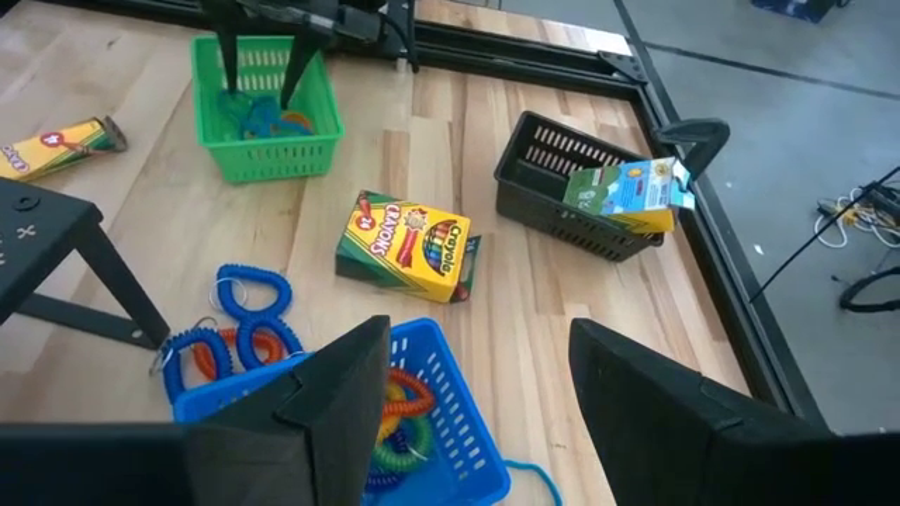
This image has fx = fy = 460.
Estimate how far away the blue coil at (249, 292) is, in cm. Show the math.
True size: about 5.2 cm
Edge pixels: (217, 292), (291, 292)
Size in the image = 291 - 217 = 74 px
Distance from the camera = focal length * true size / size in the image = 460 * 5.2 / 74 = 32.3 cm
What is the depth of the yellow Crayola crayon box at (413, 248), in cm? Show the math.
True size: about 11.0 cm
Edge pixels: (344, 230), (472, 264)
Size in the image = sqrt((472 - 344)^2 + (264 - 230)^2) = 132 px
Distance from the camera = focal length * true size / size in the image = 460 * 11.0 / 132 = 38.3 cm
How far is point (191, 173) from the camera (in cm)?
39.7
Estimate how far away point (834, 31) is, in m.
3.321
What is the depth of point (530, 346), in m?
0.364
